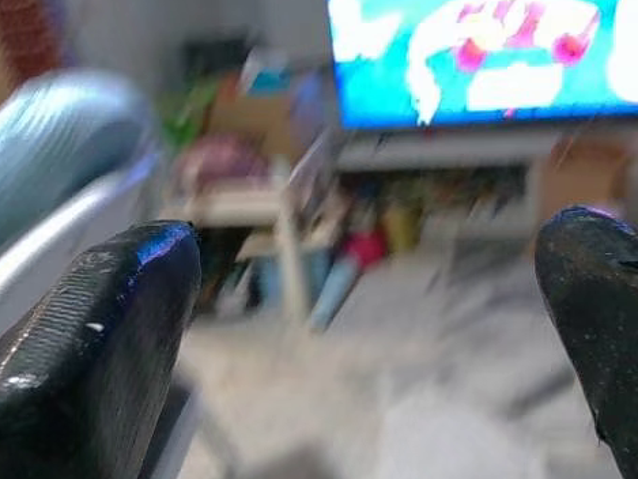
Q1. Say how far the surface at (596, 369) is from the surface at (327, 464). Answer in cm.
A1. roughly 107.1 cm

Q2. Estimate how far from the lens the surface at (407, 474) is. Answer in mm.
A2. Maybe 1026 mm.

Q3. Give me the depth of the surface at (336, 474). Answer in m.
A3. Roughly 1.049 m from the viewpoint.

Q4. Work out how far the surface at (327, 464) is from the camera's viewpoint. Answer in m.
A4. The camera is 1.072 m from the surface at (327, 464).

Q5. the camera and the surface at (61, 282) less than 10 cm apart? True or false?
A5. True

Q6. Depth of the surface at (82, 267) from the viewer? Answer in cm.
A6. It's roughly 7.2 cm from the lens.

